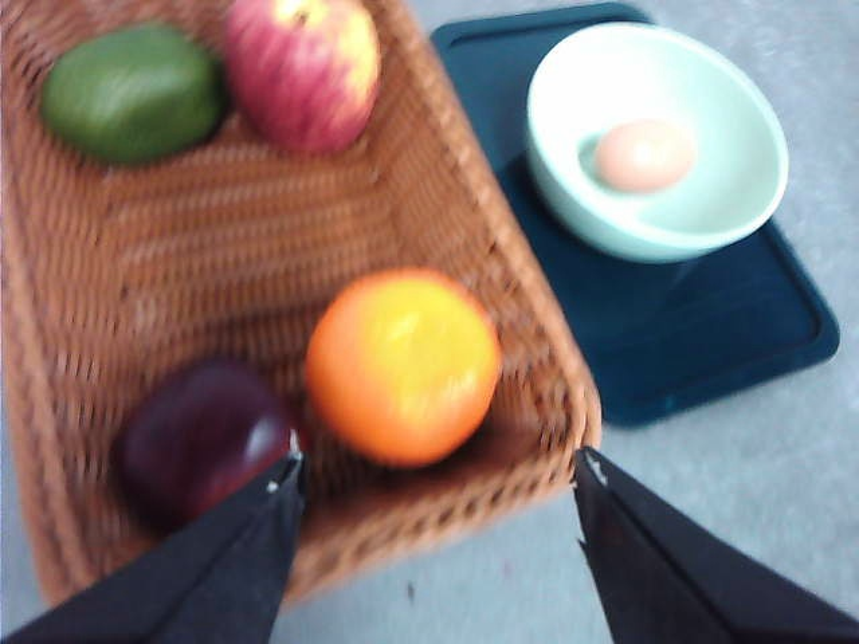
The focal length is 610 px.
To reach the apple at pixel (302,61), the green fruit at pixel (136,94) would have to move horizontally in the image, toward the right.
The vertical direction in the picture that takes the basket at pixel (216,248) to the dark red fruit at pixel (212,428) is down.
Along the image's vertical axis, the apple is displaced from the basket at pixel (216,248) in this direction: up.
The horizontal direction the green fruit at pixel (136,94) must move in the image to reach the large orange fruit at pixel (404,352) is right.
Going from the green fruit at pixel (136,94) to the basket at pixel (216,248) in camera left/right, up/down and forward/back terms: 2.2 cm right, 6.2 cm down and 3.2 cm forward.
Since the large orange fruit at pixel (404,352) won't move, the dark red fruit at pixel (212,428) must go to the right in the image to meet it.
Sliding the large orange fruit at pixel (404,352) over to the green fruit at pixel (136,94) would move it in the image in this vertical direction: up.
